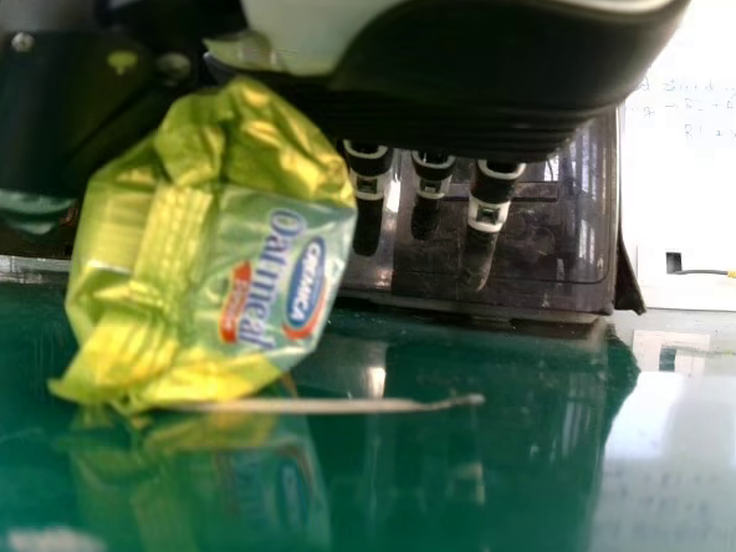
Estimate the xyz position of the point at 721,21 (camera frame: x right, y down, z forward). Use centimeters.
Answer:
(62.1, -43.8, 55.4)

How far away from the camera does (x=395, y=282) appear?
217 millimetres

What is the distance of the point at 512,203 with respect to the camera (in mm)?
192

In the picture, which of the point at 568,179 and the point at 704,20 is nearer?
the point at 568,179

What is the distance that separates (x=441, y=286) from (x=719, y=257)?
59.0cm

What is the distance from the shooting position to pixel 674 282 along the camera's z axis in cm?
57.3

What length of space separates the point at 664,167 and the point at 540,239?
58.9 cm

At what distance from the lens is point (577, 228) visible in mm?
179

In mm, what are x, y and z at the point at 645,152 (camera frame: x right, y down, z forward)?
(441, -191, 618)

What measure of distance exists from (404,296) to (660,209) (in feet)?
1.925

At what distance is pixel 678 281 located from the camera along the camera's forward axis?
1.873 ft

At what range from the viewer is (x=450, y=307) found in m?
0.206

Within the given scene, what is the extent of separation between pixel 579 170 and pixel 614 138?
2.3 cm

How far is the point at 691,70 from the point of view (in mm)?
582

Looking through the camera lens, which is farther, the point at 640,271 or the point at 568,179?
the point at 640,271

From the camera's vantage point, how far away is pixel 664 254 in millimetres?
587

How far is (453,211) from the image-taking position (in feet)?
0.675

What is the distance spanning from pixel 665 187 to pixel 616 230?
56.2 centimetres

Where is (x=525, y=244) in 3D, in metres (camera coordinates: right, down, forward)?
(0.068, -0.013, 0.189)

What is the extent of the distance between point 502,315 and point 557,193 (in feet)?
0.194
